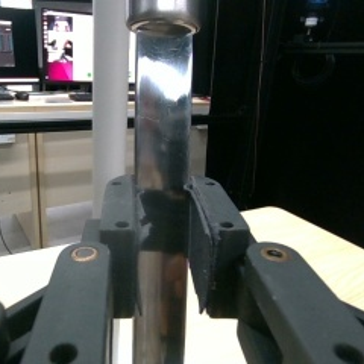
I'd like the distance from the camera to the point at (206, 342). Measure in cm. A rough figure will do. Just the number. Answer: 37
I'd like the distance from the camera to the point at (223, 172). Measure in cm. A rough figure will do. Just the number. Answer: 155
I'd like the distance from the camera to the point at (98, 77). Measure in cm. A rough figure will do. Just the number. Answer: 16
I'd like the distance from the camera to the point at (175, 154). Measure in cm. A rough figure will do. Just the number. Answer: 10
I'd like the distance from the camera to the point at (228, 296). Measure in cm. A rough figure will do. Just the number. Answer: 8
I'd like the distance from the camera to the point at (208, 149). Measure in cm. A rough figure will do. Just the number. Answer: 145
